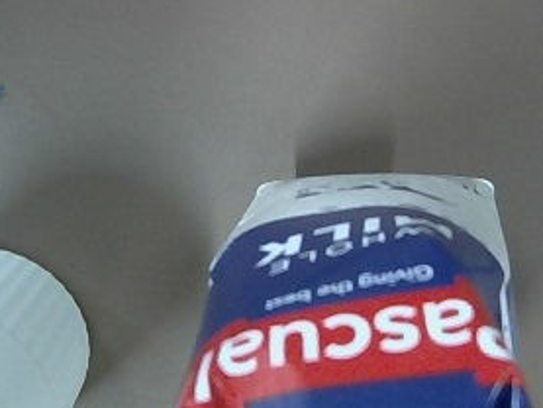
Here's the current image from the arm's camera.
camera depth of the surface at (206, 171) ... 32 cm.
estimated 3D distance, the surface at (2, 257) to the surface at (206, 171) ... 8 cm.
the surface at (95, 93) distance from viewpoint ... 31 cm.
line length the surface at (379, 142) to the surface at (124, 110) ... 9 cm.
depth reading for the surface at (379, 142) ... 31 cm.
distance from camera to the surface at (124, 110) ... 32 cm.
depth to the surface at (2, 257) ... 33 cm.
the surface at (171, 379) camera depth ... 34 cm.
